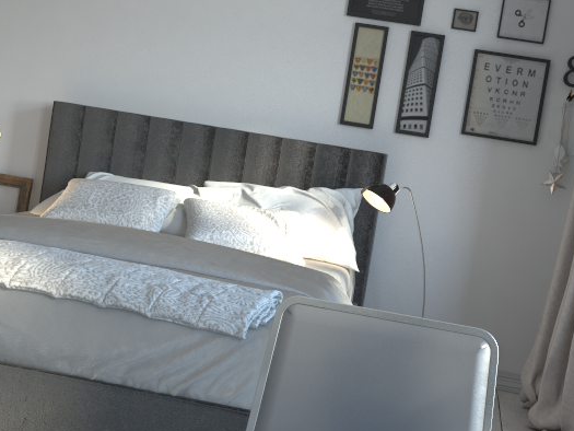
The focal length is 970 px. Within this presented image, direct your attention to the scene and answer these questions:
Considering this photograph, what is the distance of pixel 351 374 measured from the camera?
1.79 metres

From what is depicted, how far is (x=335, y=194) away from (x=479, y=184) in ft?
2.40

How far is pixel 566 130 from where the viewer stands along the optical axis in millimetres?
4586

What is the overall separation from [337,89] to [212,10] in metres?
0.75

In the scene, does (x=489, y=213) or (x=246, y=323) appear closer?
(x=246, y=323)

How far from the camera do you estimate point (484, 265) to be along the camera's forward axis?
470 cm

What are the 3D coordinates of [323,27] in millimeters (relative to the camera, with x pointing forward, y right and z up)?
(4770, 179, 928)

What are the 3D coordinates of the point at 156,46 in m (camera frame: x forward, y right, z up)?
(4.93, -0.66, 0.86)

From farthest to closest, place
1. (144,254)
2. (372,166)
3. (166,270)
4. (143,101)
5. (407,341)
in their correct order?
(143,101)
(372,166)
(144,254)
(166,270)
(407,341)

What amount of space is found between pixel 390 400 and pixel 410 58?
3.14m

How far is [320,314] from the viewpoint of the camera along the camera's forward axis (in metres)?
1.82

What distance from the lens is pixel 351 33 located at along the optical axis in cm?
475

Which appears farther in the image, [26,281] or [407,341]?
[26,281]

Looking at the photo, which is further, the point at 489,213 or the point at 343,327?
the point at 489,213

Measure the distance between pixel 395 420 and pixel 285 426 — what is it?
20cm

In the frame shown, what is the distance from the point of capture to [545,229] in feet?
15.2

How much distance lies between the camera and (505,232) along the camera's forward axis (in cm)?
467

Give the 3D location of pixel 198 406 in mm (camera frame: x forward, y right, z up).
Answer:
(2705, -243, -525)

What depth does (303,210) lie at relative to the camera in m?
4.43

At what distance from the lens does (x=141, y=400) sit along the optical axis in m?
2.74

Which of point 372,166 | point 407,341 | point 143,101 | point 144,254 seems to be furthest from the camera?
point 143,101

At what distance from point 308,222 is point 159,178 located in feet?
2.85

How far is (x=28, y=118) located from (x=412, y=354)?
12.2ft
